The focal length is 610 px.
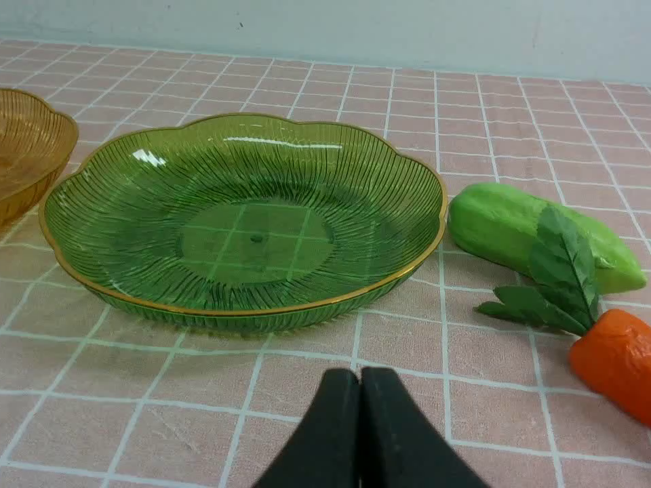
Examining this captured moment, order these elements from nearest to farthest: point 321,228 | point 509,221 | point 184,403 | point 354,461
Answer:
point 354,461
point 184,403
point 509,221
point 321,228

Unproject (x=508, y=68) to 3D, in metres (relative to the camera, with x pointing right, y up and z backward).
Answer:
(0.219, 0.210, -0.735)

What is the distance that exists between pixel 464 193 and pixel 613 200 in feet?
0.53

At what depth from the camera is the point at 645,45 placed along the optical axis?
697 mm

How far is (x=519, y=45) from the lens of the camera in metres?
0.72

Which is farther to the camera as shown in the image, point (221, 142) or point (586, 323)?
point (221, 142)

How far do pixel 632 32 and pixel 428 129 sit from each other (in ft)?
0.96

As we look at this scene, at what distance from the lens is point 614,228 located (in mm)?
450

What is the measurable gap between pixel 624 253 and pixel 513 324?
0.246 ft

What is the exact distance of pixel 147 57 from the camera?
74.7 centimetres

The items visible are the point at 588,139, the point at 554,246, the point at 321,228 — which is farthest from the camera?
the point at 588,139

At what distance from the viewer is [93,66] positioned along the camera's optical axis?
0.72 metres

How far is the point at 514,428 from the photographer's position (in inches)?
11.48

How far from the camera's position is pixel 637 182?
20.12 inches

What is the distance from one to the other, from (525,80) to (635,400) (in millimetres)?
519

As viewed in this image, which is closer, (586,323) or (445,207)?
(586,323)

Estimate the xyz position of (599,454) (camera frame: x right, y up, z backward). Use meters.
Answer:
(0.127, -0.097, -0.281)

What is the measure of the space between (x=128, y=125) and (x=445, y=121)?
0.30m

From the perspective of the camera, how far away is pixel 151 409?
296 millimetres

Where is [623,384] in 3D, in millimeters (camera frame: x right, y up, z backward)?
(141, -67, -288)

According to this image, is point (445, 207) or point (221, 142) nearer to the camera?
point (445, 207)

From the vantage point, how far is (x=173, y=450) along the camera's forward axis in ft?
0.91
